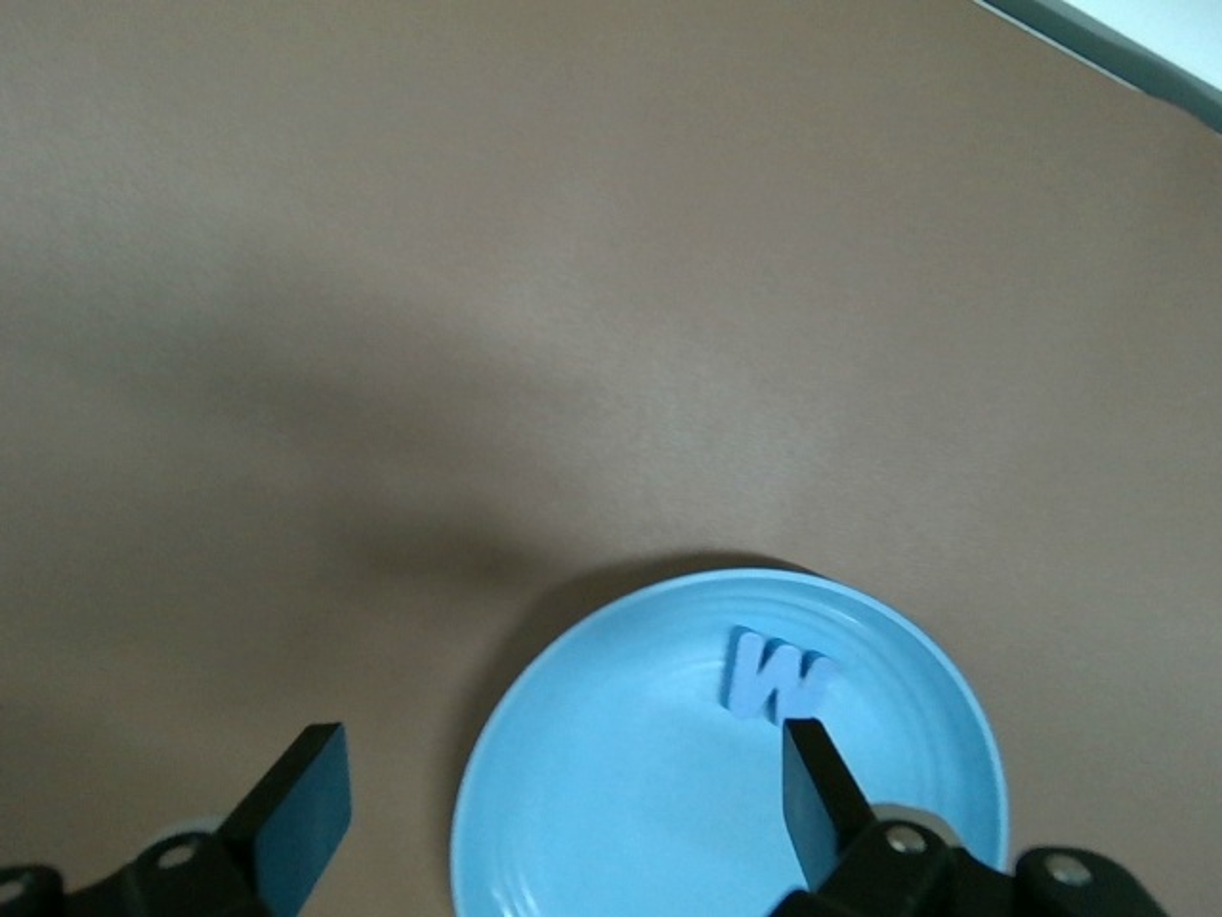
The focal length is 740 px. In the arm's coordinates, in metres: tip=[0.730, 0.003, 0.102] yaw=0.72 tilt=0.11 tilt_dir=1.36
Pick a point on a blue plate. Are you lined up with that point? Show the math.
Blue plate: pixel (621, 791)
Where the gripper would land: (557, 613)
Offset right in the image: about 0.022 m
Offset up in the image: about -0.066 m
Image right, in the arm's axes = (cos(yaw), sin(yaw)) = (cos(0.72), sin(0.72)) = (0.752, 0.659)
Image up, in the arm's axes = (-sin(yaw), cos(yaw)) = (-0.659, 0.752)
Move = offset right * image right + offset up * image up = 0.022 * (0.752, 0.659) + (-0.066) * (-0.659, 0.752) = (0.060, -0.035) m
Goal = tip + move = (0.730, 0.003) + (0.060, -0.035) = (0.790, -0.032) m
Distance to move = sqrt(0.060^2 + (-0.035)^2) = 0.069 m
Lined up (within 0.02 m)? 0.069 >= 0.02, so no
